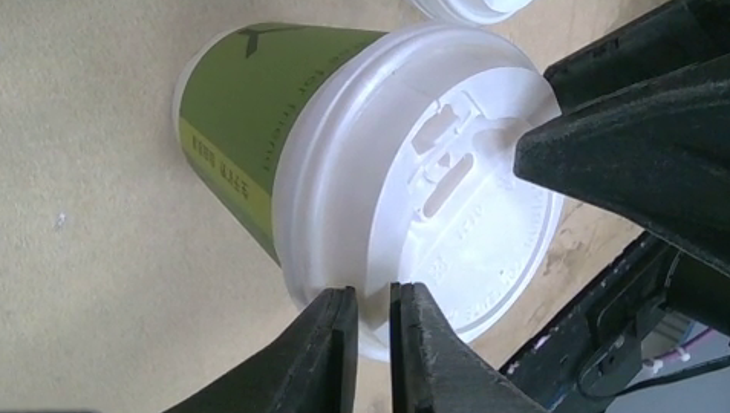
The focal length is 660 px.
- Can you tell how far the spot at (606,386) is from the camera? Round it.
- 0.50 meters
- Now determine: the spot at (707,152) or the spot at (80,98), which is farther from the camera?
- The spot at (80,98)
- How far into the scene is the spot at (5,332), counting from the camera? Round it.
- 0.23 meters
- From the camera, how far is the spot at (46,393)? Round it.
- 0.24 meters
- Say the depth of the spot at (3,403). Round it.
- 0.24 meters
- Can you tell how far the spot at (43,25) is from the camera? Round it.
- 0.20 meters
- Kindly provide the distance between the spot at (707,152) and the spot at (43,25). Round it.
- 0.19 meters
